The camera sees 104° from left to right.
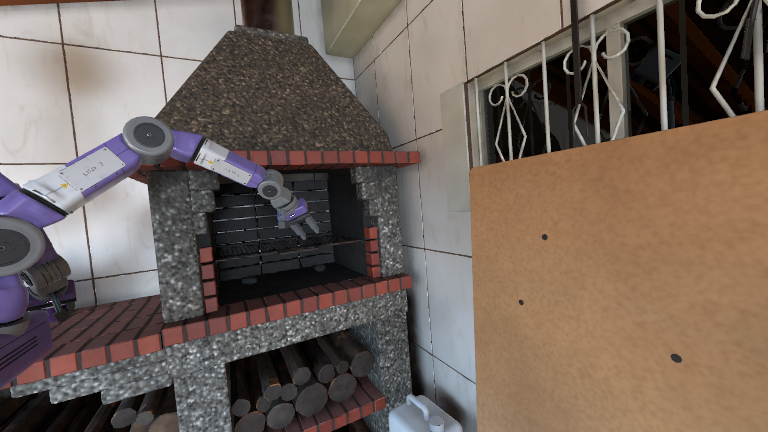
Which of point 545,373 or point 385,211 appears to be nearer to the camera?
point 545,373

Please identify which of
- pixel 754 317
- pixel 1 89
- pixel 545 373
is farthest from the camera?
pixel 1 89

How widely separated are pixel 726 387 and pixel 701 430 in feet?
0.339

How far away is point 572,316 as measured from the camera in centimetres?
77.1

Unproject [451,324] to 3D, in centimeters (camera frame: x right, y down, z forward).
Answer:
(28.3, 45.4, 127.2)

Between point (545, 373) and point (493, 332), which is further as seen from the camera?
point (493, 332)

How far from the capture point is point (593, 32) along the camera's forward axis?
28.19 inches

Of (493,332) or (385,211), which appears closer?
(493,332)

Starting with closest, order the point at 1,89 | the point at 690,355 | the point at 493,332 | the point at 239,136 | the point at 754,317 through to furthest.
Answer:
1. the point at 754,317
2. the point at 690,355
3. the point at 493,332
4. the point at 239,136
5. the point at 1,89

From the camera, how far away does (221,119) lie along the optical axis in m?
1.057

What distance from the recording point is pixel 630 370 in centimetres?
66.4

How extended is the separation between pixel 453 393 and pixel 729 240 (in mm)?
1102

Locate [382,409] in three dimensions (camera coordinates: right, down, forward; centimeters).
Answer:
(-0.7, 86.3, 135.4)

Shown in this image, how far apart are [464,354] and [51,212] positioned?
4.211 ft

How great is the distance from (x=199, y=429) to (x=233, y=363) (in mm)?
392

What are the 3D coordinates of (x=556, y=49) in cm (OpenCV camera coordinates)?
(47.3, -45.7, 83.3)

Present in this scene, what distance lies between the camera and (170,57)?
145.0 centimetres

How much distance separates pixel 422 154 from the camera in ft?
4.395

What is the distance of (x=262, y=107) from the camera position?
3.732 feet

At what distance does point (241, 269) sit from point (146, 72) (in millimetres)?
1018

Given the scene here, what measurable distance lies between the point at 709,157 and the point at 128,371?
59.62 inches

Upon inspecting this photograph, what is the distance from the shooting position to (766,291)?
49.1cm

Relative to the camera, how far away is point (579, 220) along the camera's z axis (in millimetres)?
745
